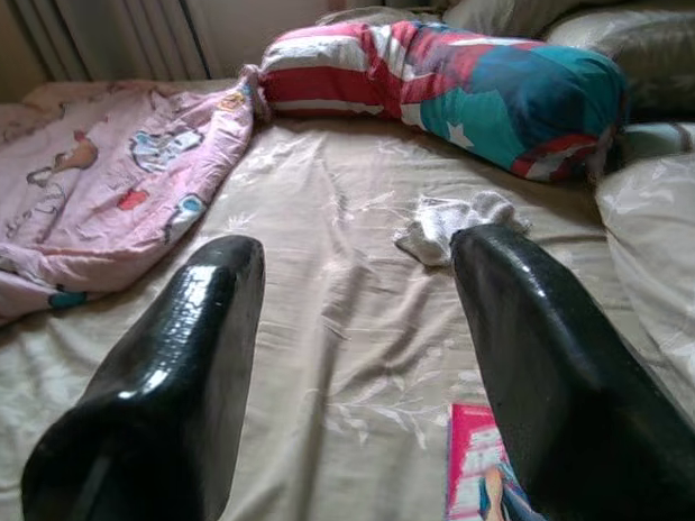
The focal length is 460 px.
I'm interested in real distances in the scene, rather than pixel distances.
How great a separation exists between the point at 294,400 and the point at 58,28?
1.514 metres

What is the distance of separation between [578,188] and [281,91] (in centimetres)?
66.1

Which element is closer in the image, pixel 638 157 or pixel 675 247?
pixel 675 247

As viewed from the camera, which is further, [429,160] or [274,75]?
[274,75]

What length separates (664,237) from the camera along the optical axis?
46.0cm

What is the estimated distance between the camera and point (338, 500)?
36.2cm

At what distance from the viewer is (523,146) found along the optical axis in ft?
2.135

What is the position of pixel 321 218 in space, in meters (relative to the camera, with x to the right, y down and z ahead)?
(-0.042, -0.066, 0.704)

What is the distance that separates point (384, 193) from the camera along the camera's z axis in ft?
2.423

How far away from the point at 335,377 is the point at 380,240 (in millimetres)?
241

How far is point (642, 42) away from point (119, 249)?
0.881 m

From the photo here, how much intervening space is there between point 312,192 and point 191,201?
19.9cm

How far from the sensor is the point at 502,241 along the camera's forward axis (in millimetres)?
83

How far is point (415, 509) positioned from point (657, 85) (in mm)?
782

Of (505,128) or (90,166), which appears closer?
(505,128)

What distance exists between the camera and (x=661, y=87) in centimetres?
74.2

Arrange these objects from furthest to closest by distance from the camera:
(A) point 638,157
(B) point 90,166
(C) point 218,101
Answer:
(C) point 218,101, (B) point 90,166, (A) point 638,157

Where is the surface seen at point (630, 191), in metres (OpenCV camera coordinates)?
(0.344, -0.084, 0.537)

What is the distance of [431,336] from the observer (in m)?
0.497

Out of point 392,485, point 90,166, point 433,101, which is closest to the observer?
point 392,485

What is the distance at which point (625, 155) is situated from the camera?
2.147 feet

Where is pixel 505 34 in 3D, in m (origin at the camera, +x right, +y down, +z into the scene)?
(0.333, -0.476, 0.928)

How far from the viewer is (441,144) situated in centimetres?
83.4
